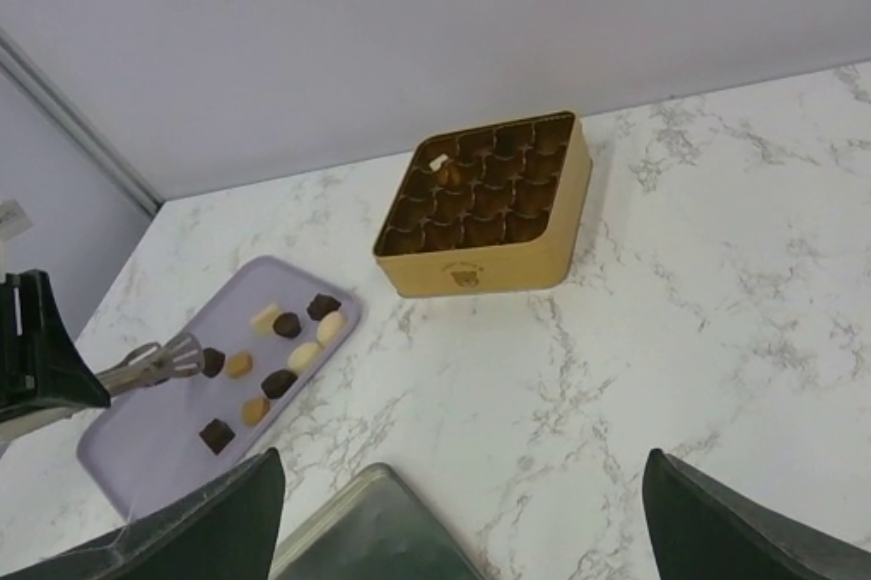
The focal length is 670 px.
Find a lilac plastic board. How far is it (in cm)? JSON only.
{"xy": [142, 451], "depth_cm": 69.0}
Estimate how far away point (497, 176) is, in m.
0.644
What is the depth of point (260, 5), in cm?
72.4
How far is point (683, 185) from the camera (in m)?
0.611
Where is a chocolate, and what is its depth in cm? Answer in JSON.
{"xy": [275, 384], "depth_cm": 65.0}
